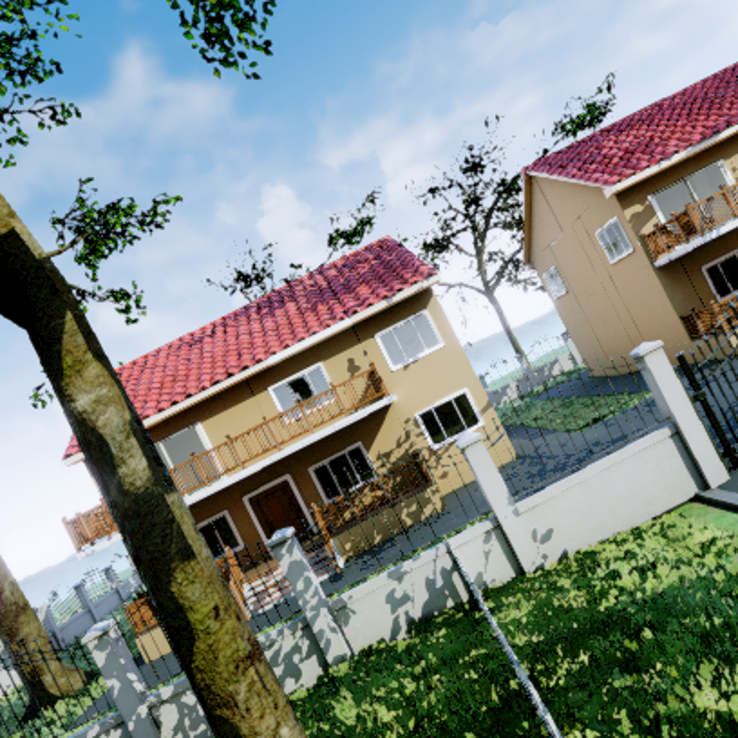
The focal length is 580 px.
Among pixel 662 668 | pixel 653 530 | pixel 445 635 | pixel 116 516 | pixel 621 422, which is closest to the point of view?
pixel 662 668

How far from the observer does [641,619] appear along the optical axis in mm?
6290

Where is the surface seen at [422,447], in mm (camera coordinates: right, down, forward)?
(1839, 2719, 19404)

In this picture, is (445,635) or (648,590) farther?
(445,635)

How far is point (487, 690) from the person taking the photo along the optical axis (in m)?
6.12

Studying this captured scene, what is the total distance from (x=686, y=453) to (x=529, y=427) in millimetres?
15080

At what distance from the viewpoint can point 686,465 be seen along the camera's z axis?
9.24 metres

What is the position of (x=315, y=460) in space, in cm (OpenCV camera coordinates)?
(-175, 313, 1941)

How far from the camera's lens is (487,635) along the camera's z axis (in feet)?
24.4

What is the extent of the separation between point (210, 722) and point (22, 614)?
600 inches

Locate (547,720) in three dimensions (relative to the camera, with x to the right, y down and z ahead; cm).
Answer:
(132, 260, 412)

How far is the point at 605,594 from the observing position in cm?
729

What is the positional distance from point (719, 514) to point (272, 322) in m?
16.4

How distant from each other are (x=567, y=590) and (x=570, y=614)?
785 millimetres

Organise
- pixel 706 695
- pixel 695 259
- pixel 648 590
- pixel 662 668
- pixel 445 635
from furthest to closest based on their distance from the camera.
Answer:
pixel 695 259
pixel 445 635
pixel 648 590
pixel 662 668
pixel 706 695

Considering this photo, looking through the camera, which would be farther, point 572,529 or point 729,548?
point 572,529

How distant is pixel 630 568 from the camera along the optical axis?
25.2 feet

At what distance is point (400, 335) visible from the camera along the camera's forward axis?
64.7 feet

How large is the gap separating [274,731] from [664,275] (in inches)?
760

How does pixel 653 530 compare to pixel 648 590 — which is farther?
pixel 653 530

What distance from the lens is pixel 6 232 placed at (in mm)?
6225

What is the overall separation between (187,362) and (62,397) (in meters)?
16.0

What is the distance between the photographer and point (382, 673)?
7.79 m
